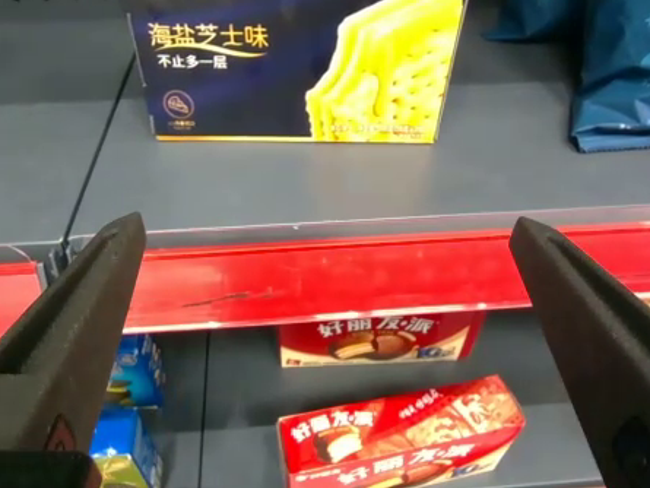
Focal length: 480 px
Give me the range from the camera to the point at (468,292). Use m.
0.236 meters
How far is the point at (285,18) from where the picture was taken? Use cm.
21.9 centimeters
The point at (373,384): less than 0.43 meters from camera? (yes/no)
no
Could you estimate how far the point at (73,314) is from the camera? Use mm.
85 millimeters
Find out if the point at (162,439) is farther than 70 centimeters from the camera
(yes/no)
no
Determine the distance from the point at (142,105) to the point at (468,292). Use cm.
22.3 centimeters
